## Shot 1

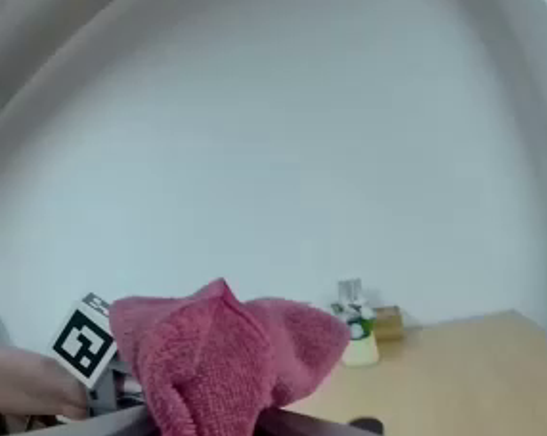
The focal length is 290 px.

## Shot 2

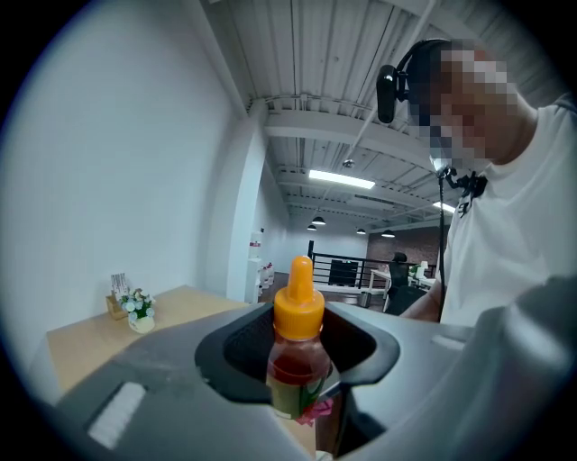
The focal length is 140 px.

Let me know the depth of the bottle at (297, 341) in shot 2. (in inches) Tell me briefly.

The distance between the lens and the bottle at (297, 341) in shot 2 is 3.3 in.

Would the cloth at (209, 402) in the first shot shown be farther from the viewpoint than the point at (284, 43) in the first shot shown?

no

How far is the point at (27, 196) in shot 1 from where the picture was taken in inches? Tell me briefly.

The point at (27, 196) in shot 1 lies at roughly 63.2 in from the camera.

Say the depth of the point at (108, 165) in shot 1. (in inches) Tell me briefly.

The point at (108, 165) in shot 1 lies at roughly 54.3 in from the camera.

